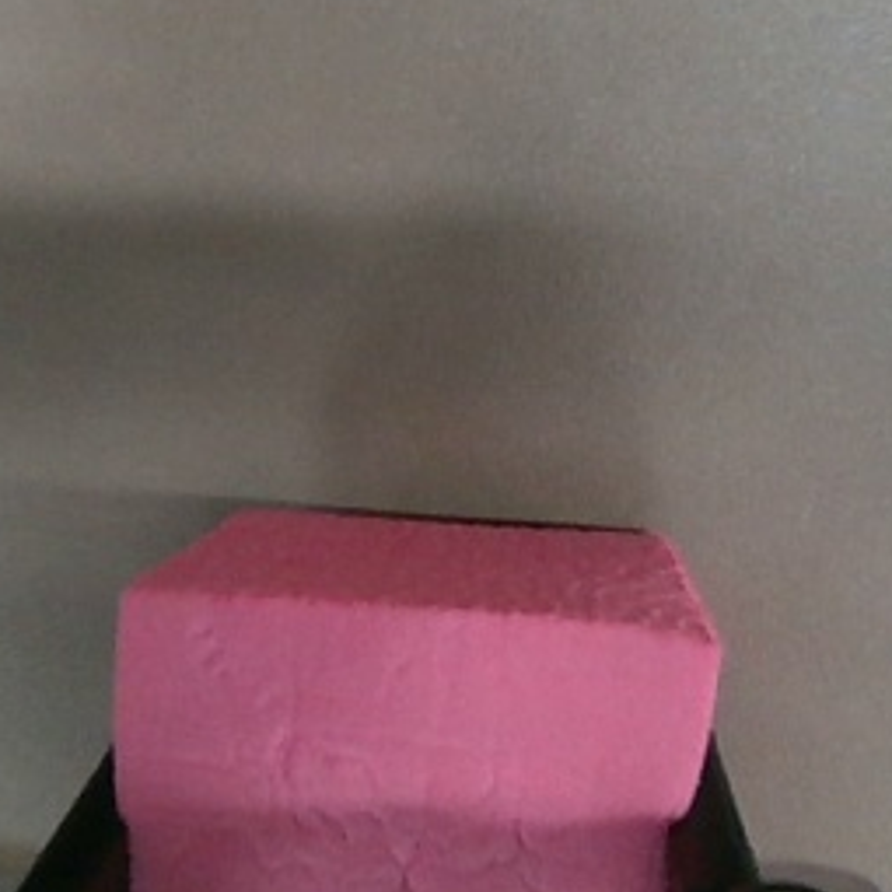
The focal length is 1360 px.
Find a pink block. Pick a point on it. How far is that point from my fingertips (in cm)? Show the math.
Where the fingertips would meet: at (412, 792), depth ≈ 16.4 cm
Pink block: at (411, 739), depth ≈ 13.4 cm
Forward = object depth − fingertip depth = 13.4 − 16.4 = -3.0 cm
Right of the fingertips ≈ 0.2 cm
Down from the fingertips ≈ -1.6 cm
Distance = √(forward² + right² + down²) = √((-3.0)² + 0.2² + (-1.6)²) = 3.4 cm
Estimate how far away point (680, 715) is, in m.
0.134
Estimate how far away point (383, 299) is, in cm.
19.1
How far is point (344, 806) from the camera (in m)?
0.135
